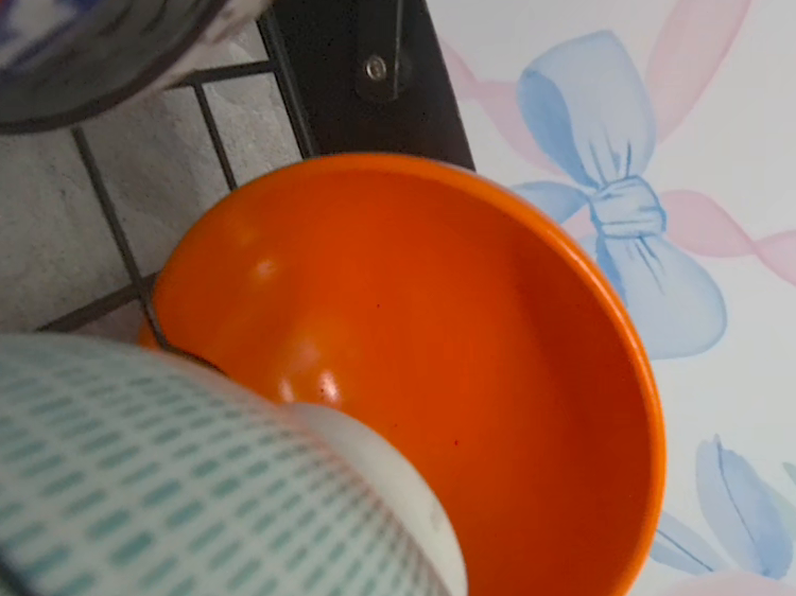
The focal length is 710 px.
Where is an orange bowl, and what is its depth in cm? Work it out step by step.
Location: (376, 287)
Edges: (263, 177), (638, 571)
Span in pixels = √((638 − 263)² + (571 − 177)²) = 544 px
Real span ≈ 10.3 cm
Distance = focal length × real span / span in pixels = 710 × 10.3 / 544 = 13.4 cm
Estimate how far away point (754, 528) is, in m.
0.367
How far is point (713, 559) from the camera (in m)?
0.383
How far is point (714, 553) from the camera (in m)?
0.381
